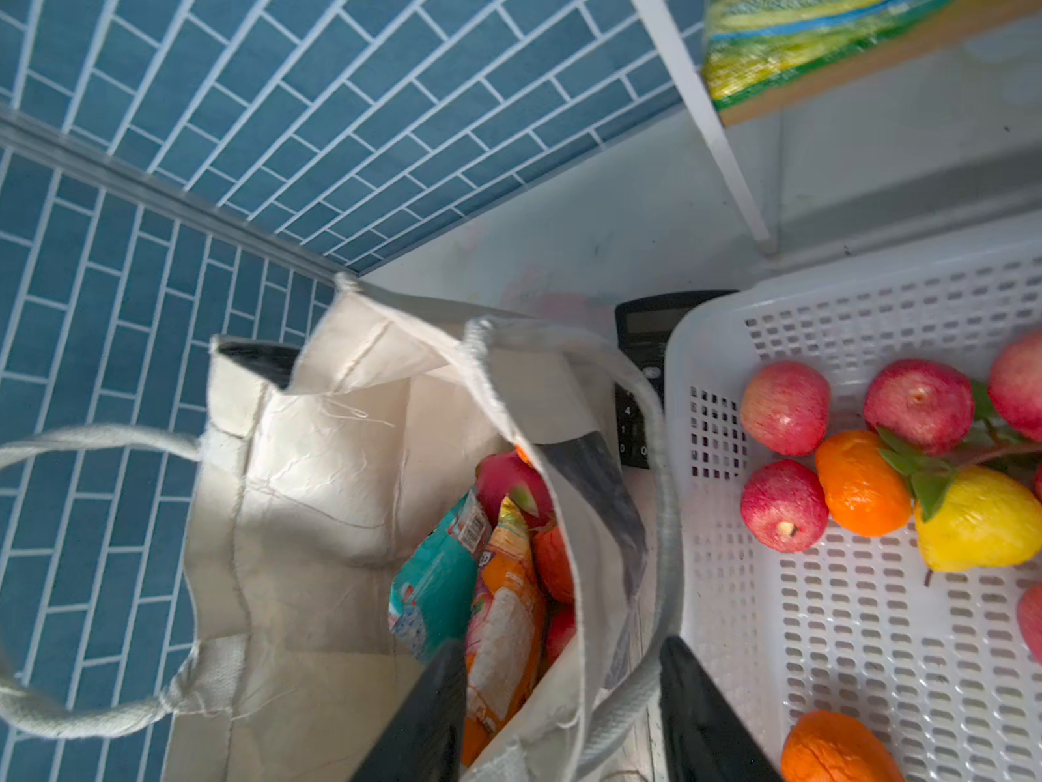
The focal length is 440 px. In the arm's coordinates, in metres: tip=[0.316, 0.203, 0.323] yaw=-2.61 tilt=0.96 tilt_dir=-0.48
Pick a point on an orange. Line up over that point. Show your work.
Orange: pixel (867, 492)
Spot straight below the gripper: (796, 586)
Error right in the picture ≈ 0.056 m
Error up in the picture ≈ 0.053 m
Picture right, in the arm's axes = (cos(yaw), sin(yaw)) = (cos(-2.61), sin(-2.61)) = (-0.862, -0.507)
Picture up, in the arm's axes = (-sin(yaw), cos(yaw)) = (0.507, -0.862)
Move = error right × picture right + error up × picture up = 0.056 × (-0.862, -0.507) + 0.053 × (0.507, -0.862) = (-0.021, -0.074) m
New position = tip + move = (0.316, 0.203) + (-0.021, -0.074) = (0.295, 0.129) m
Distance to move = √((-0.021)² + (-0.074)²) = 0.077 m
Already lined up (within 0.02 m)? 0.077 ≥ 0.02, so no
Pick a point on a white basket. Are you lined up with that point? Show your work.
White basket: pixel (824, 628)
Spot straight below the gripper: (796, 586)
Error right in the picture ≈ 0.013 m
Error up in the picture ≈ -0.026 m
Picture right, in the arm's axes = (cos(yaw), sin(yaw)) = (cos(-2.61), sin(-2.61)) = (-0.862, -0.507)
Picture up, in the arm's axes = (-sin(yaw), cos(yaw)) = (0.507, -0.862)
Move = error right × picture right + error up × picture up = 0.013 × (-0.862, -0.507) + (-0.026) × (0.507, -0.862) = (-0.024, 0.016) m
New position = tip + move = (0.316, 0.203) + (-0.024, 0.016) = (0.292, 0.219) m
Distance to move = √((-0.024)² + 0.016²) = 0.029 m
Lined up (within 0.02 m)? 0.029 ≥ 0.02, so no
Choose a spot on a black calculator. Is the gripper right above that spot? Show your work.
Black calculator: pixel (650, 316)
Spot straight below the gripper: (796, 586)
Error right in the picture ≈ -0.079 m
Error up in the picture ≈ 0.216 m
Picture right, in the arm's axes = (cos(yaw), sin(yaw)) = (cos(-2.61), sin(-2.61)) = (-0.862, -0.507)
Picture up, in the arm's axes = (-sin(yaw), cos(yaw)) = (0.507, -0.862)
Move = error right × picture right + error up × picture up = -0.079 × (-0.862, -0.507) + 0.216 × (0.507, -0.862) = (0.178, -0.146) m
New position = tip + move = (0.316, 0.203) + (0.178, -0.146) = (0.494, 0.057) m
Distance to move = √(0.178² + (-0.146)²) = 0.230 m
Lined up (within 0.02 m)? 0.230 ≥ 0.02, so no
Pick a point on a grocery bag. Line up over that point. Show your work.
Grocery bag: pixel (355, 425)
Spot straight below the gripper: (796, 586)
Error right in the picture ≈ -0.259 m
Error up in the picture ≈ 0.113 m
Picture right, in the arm's axes = (cos(yaw), sin(yaw)) = (cos(-2.61), sin(-2.61)) = (-0.862, -0.507)
Picture up, in the arm's axes = (-sin(yaw), cos(yaw)) = (0.507, -0.862)
Move = error right × picture right + error up × picture up = -0.259 × (-0.862, -0.507) + 0.113 × (0.507, -0.862) = (0.281, 0.034) m
New position = tip + move = (0.316, 0.203) + (0.281, 0.034) = (0.597, 0.237) m
Distance to move = √(0.281² + 0.034²) = 0.283 m
Already lined up (within 0.02 m)? 0.283 ≥ 0.02, so no
